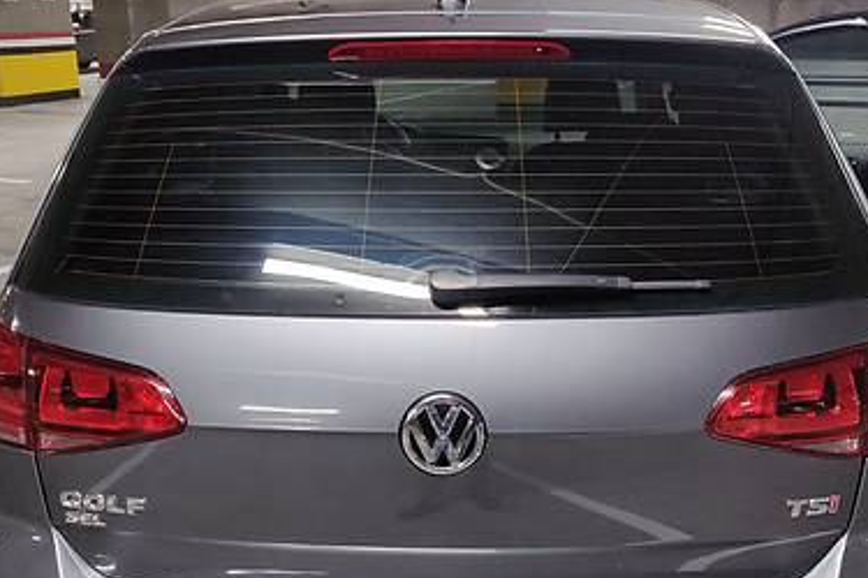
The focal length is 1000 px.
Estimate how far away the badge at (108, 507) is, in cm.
147.1
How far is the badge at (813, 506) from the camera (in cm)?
148.1
